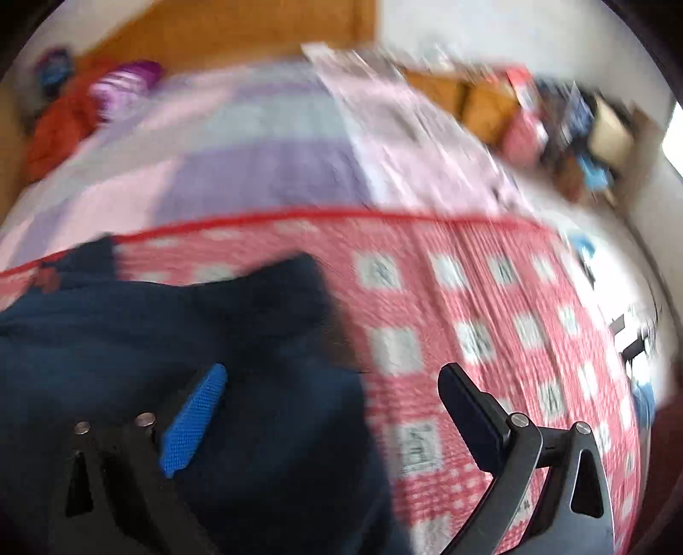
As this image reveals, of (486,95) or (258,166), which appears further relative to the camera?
(486,95)

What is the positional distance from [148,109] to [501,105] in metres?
1.966

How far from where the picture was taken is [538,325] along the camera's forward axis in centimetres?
22.0

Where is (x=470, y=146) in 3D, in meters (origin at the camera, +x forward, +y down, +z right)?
(0.461, -0.313, 0.295)

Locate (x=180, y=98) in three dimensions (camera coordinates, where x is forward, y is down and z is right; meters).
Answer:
(0.680, -0.732, -0.593)

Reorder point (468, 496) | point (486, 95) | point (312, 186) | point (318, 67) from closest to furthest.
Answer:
point (468, 496), point (312, 186), point (318, 67), point (486, 95)

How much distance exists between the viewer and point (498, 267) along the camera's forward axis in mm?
261

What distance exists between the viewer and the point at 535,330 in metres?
0.216

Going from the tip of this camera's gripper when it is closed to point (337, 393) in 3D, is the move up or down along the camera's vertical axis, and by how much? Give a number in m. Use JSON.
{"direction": "down", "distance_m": 0.034}

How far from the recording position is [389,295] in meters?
0.231

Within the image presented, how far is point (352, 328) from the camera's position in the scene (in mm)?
210

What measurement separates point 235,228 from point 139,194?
0.243 m

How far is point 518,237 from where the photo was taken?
0.297 metres

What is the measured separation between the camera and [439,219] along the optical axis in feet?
0.980

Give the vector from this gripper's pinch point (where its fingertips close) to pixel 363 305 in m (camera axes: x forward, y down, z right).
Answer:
(0.094, -0.023, 0.023)

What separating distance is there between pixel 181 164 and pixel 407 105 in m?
0.591

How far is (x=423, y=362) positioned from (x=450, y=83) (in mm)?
1621

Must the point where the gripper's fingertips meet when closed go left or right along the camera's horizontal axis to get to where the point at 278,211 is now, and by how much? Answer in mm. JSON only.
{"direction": "left", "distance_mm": 66}

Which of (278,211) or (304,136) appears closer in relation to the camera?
(278,211)

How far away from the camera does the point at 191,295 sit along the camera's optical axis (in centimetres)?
19.3

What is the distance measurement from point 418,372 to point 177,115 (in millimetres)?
879

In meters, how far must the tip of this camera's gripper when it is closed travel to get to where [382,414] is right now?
0.074

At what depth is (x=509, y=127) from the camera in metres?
1.288

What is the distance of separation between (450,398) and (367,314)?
0.413 ft

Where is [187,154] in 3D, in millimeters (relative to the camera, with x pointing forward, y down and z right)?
(391, -253, -277)

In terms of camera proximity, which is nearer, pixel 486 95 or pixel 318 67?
pixel 318 67

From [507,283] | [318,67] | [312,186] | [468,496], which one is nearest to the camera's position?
[468,496]
